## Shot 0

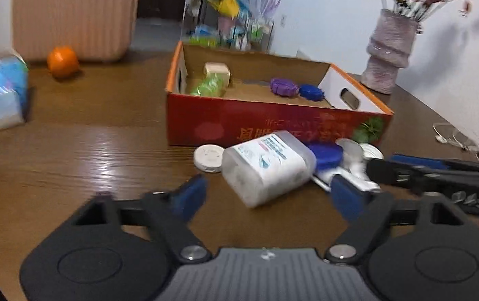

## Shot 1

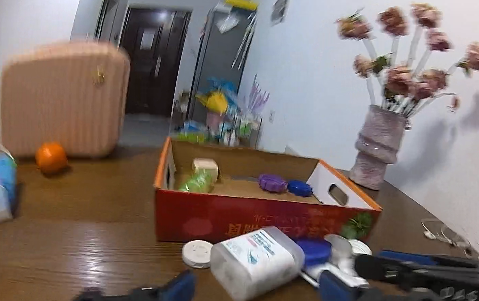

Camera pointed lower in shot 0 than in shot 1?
Yes
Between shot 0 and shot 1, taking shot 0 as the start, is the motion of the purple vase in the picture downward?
Yes
